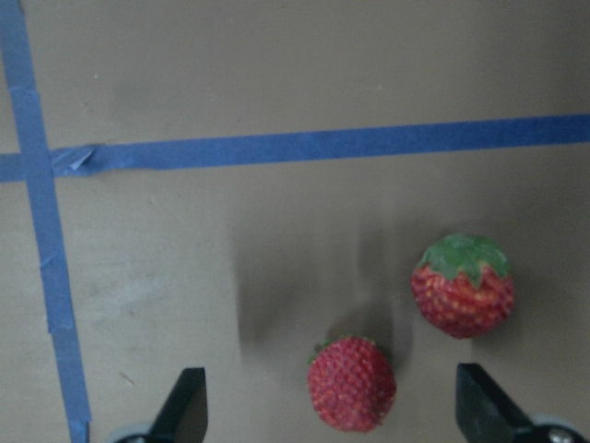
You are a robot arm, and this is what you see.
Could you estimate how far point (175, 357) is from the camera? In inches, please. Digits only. 6.5
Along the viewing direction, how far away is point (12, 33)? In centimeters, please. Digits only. 14.4
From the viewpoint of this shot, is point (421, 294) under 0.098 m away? nope
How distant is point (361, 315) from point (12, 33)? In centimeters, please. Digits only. 15.7
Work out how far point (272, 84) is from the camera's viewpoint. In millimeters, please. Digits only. 147
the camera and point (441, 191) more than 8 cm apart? yep
